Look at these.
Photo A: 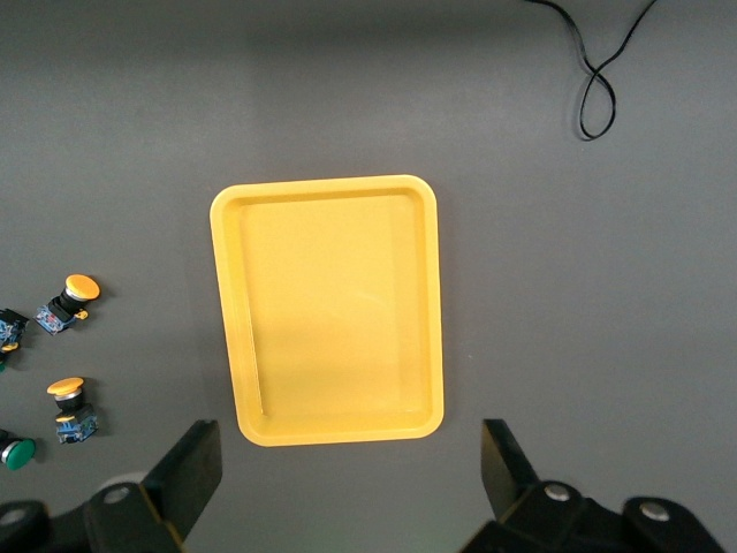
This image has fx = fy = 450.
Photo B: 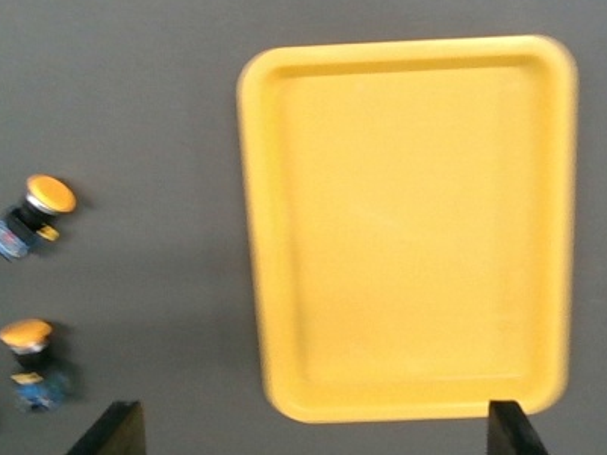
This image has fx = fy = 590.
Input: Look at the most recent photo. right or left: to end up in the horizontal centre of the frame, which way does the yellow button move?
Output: Right.
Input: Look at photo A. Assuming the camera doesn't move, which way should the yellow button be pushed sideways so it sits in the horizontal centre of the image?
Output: Right.
